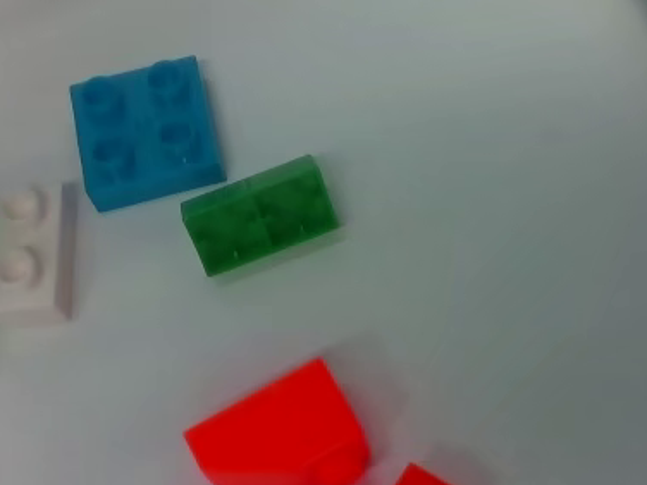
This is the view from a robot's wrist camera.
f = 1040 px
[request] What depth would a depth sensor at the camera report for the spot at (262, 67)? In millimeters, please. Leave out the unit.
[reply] 264
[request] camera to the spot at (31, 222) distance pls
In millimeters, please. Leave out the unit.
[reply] 241
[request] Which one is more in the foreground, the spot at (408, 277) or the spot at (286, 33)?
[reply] spot at (408, 277)
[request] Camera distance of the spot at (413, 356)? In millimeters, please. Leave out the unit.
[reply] 221
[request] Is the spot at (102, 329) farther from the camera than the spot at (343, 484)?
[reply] Yes.
